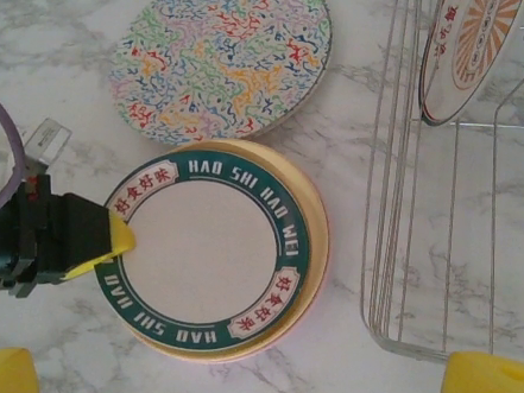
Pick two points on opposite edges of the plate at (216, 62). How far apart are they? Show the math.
Real span: about 25.4 cm
Opposite edges: (111, 65), (331, 42)
Apparent span = sqrt((331 - 111)^2 + (65 - 42)^2) = 221 px
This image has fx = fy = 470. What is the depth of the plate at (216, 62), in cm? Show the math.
Depth = focal length * real span / apparent span = 470 * 25.4 / 221 = 54.0 cm
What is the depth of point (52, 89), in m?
0.593
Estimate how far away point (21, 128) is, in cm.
57.5
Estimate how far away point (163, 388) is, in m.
0.392
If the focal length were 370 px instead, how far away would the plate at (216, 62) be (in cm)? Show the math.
Depth = focal length * real span / apparent span = 370 * 25.4 / 221 = 42.5 cm
